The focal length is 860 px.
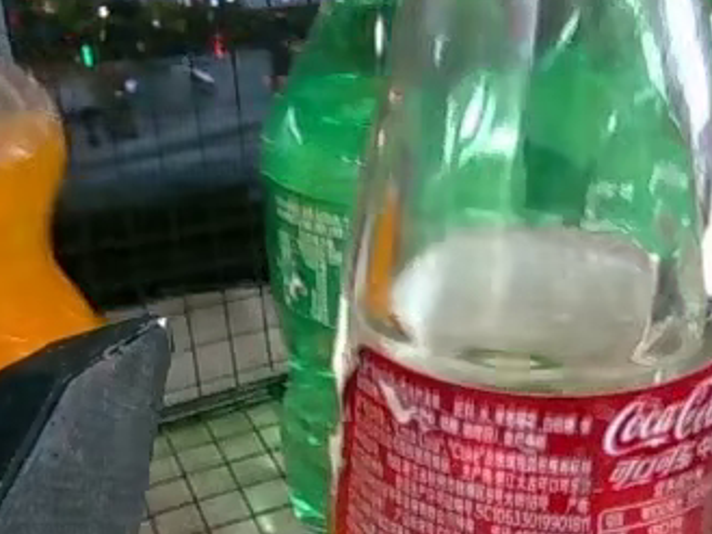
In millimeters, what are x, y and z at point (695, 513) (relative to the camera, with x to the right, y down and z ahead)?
(40, 29, 97)

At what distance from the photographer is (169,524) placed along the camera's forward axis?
9.37 inches

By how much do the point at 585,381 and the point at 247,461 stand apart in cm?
18.6

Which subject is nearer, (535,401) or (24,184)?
(535,401)

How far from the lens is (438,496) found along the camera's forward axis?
0.10m

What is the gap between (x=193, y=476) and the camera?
25.6 cm

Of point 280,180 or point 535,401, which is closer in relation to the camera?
point 535,401

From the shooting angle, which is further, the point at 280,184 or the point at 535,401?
the point at 280,184

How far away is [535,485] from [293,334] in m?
0.12

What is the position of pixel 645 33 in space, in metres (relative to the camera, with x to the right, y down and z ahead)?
(0.031, -0.025, 0.091)

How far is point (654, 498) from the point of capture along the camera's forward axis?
0.09 m

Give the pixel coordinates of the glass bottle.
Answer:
[542,416]

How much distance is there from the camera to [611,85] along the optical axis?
92 millimetres

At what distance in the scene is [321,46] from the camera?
0.19 m

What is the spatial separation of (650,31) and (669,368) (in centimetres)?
3.7

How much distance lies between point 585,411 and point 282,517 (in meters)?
0.16

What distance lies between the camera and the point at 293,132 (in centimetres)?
18.6

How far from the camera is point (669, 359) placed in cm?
9.2
